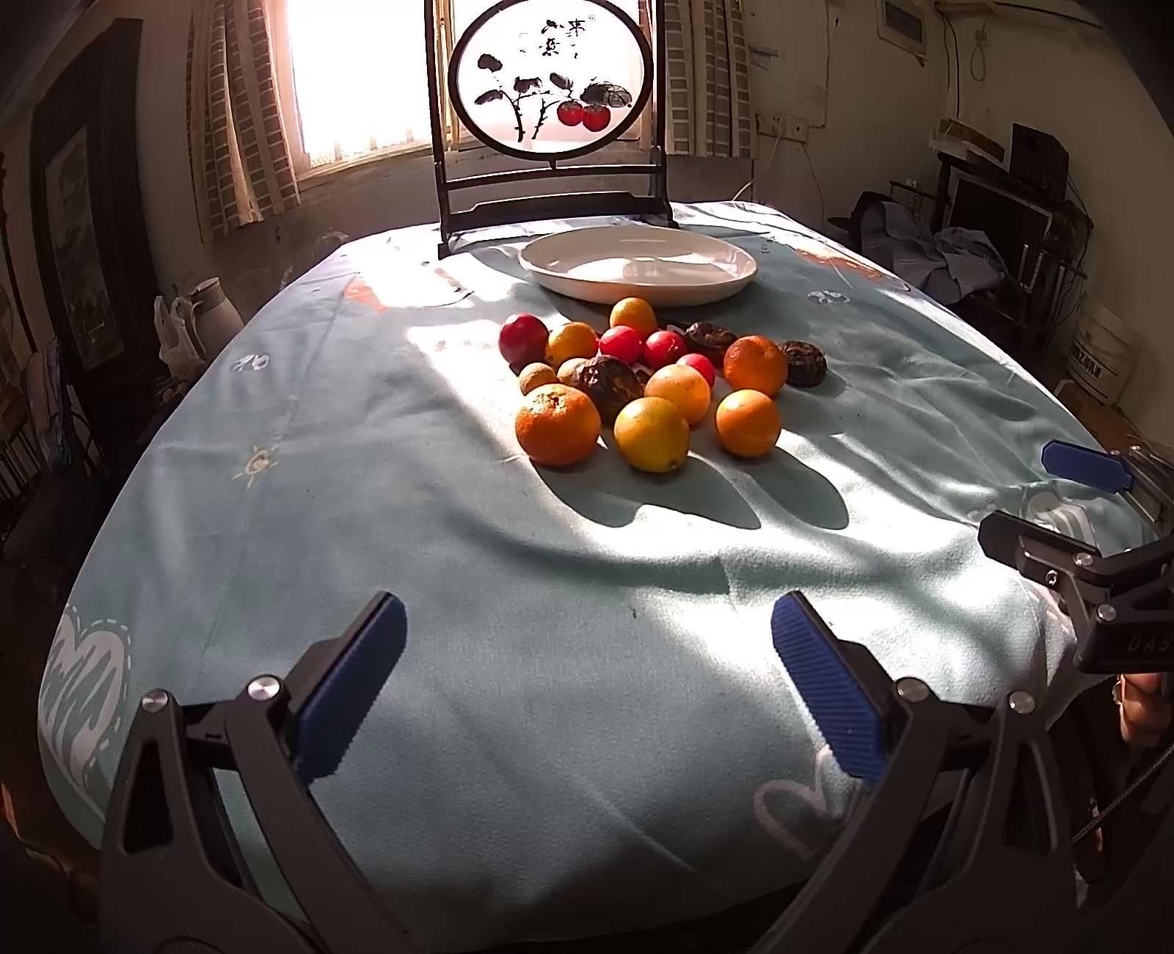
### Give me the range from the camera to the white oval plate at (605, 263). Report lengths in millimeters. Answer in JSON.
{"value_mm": 495}

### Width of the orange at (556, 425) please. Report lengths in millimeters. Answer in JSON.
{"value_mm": 44}

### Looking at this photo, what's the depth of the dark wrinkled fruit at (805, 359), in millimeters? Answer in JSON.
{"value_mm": 295}

